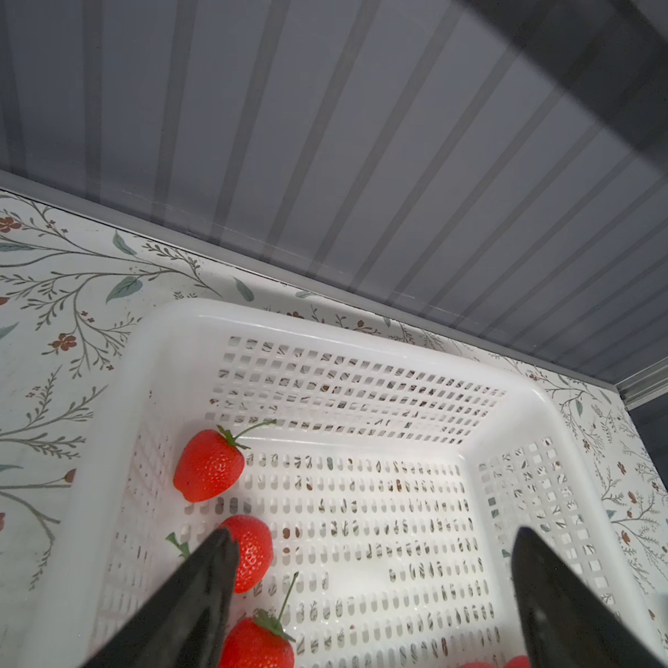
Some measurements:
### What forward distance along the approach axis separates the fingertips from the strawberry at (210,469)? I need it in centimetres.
Approximately 11.7 cm

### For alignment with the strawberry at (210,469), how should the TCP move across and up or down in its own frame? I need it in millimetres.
Left 104 mm, down 95 mm

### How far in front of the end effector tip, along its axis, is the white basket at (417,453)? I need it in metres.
Approximately 0.217 m

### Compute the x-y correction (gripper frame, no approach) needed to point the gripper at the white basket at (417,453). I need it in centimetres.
Right 4.6 cm, down 17.7 cm

